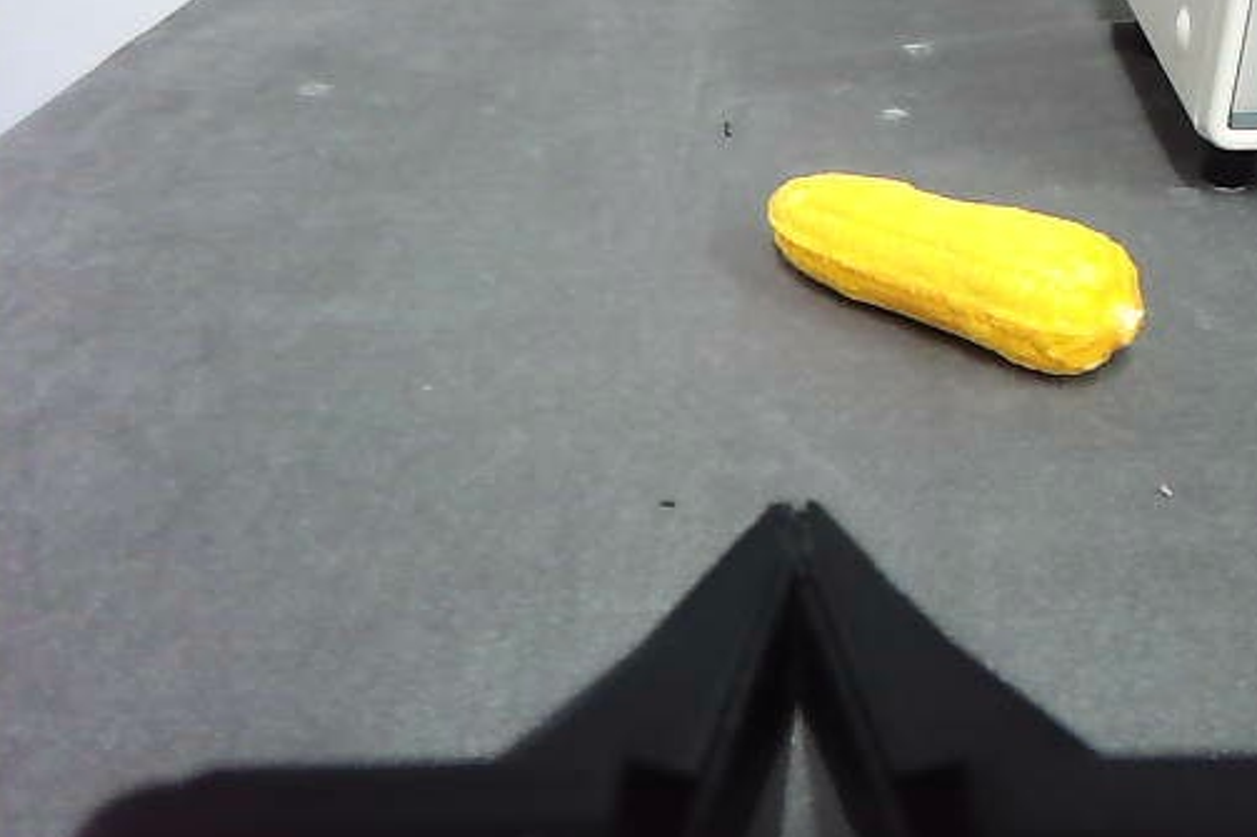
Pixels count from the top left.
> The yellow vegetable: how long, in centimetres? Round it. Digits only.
13
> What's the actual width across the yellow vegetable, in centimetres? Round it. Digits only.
4
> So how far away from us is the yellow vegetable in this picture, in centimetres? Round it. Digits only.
34
